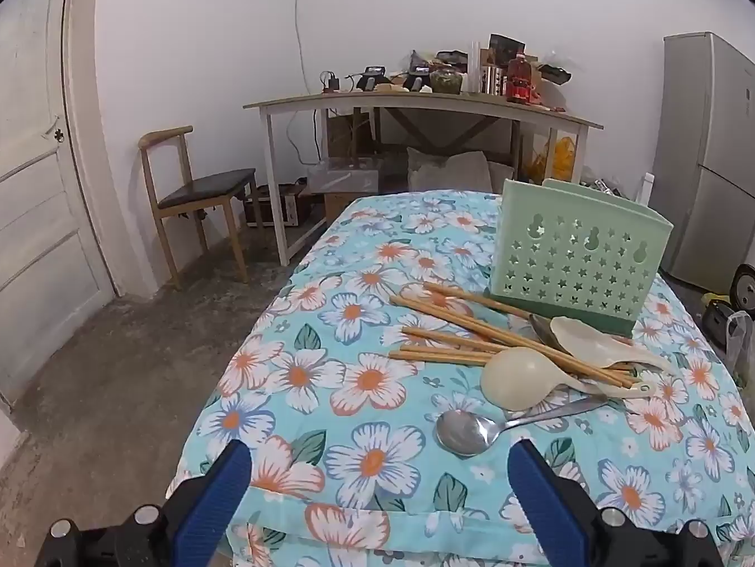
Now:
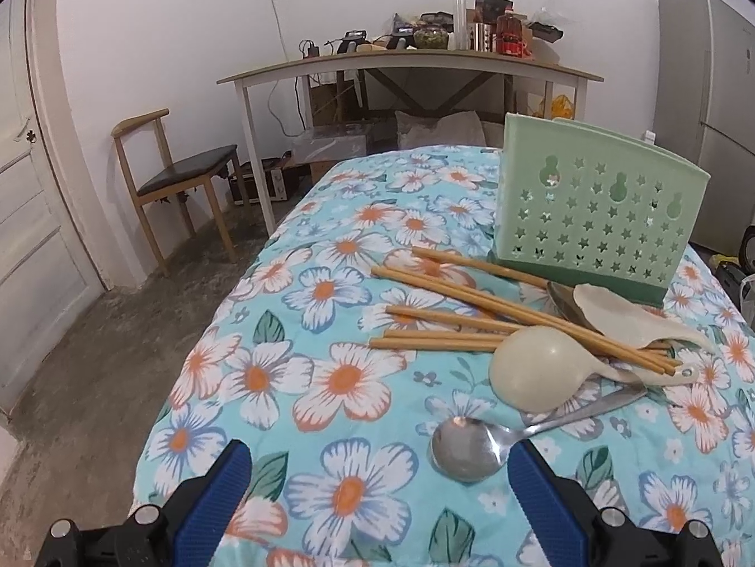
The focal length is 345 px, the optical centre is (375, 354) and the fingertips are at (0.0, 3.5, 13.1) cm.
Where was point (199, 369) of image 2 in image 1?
[246, 366]
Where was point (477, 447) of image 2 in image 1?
[469, 432]
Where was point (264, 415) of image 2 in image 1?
[305, 403]
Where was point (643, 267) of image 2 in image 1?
[613, 303]
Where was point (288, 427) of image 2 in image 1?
[326, 412]
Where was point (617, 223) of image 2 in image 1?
[590, 267]
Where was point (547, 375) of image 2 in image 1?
[524, 383]
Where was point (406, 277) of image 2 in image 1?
[418, 305]
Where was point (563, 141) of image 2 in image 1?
[548, 202]
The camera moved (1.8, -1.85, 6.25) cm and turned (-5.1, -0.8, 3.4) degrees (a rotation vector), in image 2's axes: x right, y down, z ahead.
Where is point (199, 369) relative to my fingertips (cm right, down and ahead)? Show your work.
Same point in image 1: (246, 366)
Lens distortion: too large to triangulate
Estimated depth: about 22.2 cm
Right of the camera: about -12.5 cm
Down from the camera: about 1.1 cm
Offset = (right, down, depth) - fingertips = (-12.5, 1.1, 22.2) - (0.0, 3.5, 13.1) = (-12.5, -2.4, 9.1) cm
Between the fingers? no
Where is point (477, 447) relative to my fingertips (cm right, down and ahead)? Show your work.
Same point in image 1: (469, 432)
Lens distortion: small
With the camera's turn undone = (469, 432) rotated by (5.1, 0.8, -3.4) degrees = (476, 395)
Parallax in y = 395 - 447 = -52 px
Pixels from centre = 395 - 354 = 41 px
Depth = (focal length * move down - pixels from centre * move ahead) / parallax = (345 * (-1.85) - 41 * 6.25) / (-52) = (-638.25 - 256.25) / (-52) = -894.5 / (-52) = 17.2 cm
Right of the camera: about 5.4 cm
Down from the camera: about 4.9 cm
Offset = (right, down, depth) - fingertips = (5.4, 4.9, 17.2) - (0.0, 3.5, 13.1) = (5.4, 1.4, 4.1) cm
Between the fingers? no
